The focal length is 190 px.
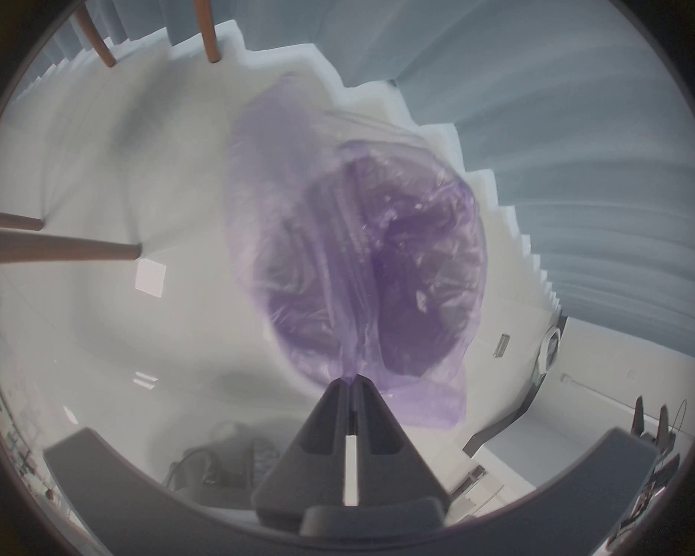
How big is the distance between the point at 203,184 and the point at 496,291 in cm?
92.2

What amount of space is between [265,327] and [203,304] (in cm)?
12.3

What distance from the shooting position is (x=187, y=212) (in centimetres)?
25.9

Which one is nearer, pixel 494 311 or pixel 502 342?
pixel 494 311

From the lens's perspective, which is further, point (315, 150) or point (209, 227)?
point (315, 150)

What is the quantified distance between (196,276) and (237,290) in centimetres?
7.8

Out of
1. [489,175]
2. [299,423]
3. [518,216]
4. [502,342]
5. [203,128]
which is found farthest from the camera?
[502,342]

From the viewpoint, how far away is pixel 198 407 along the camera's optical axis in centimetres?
30.5

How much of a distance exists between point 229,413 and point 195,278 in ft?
1.015

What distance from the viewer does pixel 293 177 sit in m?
0.283

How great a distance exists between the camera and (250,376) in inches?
13.52

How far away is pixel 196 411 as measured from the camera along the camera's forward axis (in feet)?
0.994

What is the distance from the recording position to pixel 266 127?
28.0 centimetres

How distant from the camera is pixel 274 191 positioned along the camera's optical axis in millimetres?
279

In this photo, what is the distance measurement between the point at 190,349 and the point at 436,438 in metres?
1.008

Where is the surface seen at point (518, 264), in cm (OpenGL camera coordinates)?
(74.8, 6.2, -66.6)

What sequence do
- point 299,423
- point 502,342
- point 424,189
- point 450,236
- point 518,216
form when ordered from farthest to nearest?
point 502,342
point 518,216
point 299,423
point 450,236
point 424,189

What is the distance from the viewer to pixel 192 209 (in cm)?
26.2

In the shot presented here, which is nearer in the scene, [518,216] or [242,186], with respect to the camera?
[242,186]

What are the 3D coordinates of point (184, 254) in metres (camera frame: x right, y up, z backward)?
(-0.284, 0.042, -0.269)

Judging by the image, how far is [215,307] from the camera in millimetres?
303

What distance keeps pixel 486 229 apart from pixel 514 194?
14.9cm

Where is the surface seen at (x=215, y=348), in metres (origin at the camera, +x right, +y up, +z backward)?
(-0.255, -0.136, -0.311)
